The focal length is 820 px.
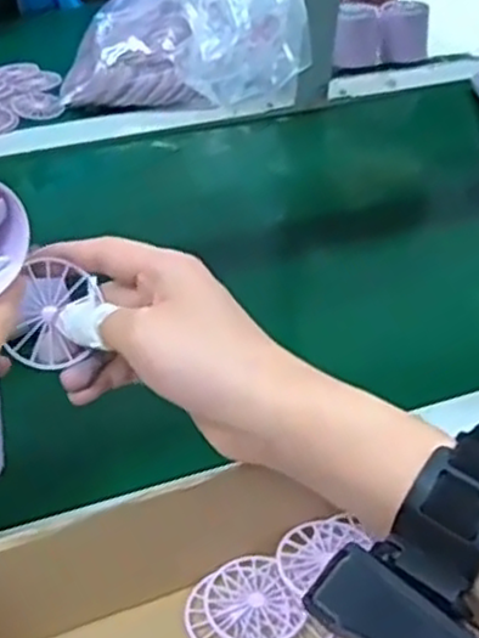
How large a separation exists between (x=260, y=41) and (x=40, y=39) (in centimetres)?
38.3

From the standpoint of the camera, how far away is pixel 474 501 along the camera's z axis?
30.6 cm

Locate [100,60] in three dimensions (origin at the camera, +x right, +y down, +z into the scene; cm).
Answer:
(-14.0, -25.8, 82.0)

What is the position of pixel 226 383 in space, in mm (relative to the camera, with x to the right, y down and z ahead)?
(-6, 26, 332)

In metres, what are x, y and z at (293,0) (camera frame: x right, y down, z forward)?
(0.049, -0.296, 0.774)

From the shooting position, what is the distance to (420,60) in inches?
36.83

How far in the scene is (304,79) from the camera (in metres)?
0.841

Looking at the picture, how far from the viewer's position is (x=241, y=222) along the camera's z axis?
95.8 cm

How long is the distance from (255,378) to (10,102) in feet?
1.937

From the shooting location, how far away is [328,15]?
78.6 centimetres

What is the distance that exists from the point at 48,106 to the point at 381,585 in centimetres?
64.9

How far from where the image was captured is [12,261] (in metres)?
0.346

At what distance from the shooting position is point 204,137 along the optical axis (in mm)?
900

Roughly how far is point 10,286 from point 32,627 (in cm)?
17.8

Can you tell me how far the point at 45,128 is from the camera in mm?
779

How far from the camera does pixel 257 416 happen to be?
0.334 metres
